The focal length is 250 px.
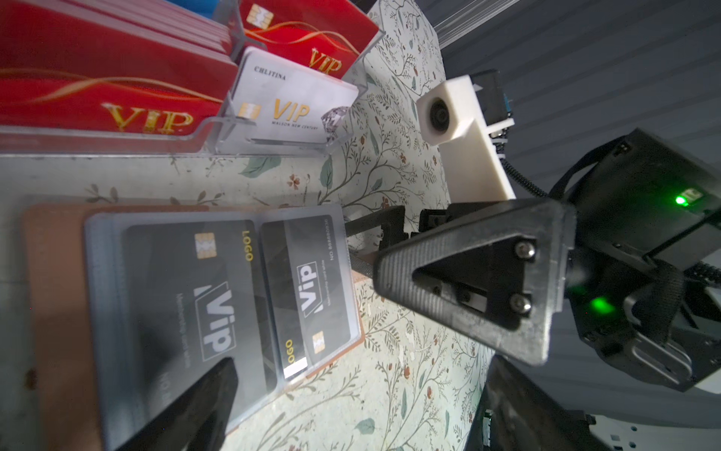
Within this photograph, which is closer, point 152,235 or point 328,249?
point 152,235

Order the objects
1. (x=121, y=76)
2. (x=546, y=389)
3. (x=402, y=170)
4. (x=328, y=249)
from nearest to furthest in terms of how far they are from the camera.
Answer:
(x=121, y=76), (x=328, y=249), (x=402, y=170), (x=546, y=389)

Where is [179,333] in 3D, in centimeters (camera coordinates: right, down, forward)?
(-7.6, 4.2, 10.6)

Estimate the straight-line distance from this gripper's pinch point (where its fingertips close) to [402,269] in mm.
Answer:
39

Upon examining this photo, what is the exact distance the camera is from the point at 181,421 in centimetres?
6.8

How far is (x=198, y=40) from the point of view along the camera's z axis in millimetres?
89

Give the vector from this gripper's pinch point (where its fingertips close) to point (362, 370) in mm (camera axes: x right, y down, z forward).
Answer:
(2, 60, 114)

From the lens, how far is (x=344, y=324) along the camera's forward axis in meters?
0.185

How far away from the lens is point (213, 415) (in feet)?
0.274

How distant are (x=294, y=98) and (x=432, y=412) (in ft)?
1.062

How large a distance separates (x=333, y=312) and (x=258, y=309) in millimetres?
58

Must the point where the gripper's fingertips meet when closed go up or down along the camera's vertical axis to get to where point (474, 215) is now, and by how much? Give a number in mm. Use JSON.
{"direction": "up", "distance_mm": 55}

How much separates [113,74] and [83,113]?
19 millimetres

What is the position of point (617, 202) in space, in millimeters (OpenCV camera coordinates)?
(152, -13, 149)

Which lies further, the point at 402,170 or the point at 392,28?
the point at 392,28

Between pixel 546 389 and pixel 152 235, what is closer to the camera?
pixel 152 235

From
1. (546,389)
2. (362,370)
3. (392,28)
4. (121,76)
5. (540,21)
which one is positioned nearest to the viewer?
(121,76)

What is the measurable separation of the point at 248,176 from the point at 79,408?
11.5cm

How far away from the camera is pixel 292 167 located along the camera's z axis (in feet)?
0.611

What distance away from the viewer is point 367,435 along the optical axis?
200 mm

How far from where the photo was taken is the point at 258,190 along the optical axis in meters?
0.160

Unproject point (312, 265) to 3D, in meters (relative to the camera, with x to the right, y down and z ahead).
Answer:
(-0.032, 0.025, 0.170)

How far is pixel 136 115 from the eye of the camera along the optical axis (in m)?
0.097

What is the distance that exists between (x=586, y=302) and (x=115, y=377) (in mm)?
285

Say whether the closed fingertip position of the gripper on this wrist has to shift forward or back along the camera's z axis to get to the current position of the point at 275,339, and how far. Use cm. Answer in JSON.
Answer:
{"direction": "forward", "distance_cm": 4.4}

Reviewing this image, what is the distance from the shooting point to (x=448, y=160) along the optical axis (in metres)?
0.180

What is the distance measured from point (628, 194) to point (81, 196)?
10.55 inches
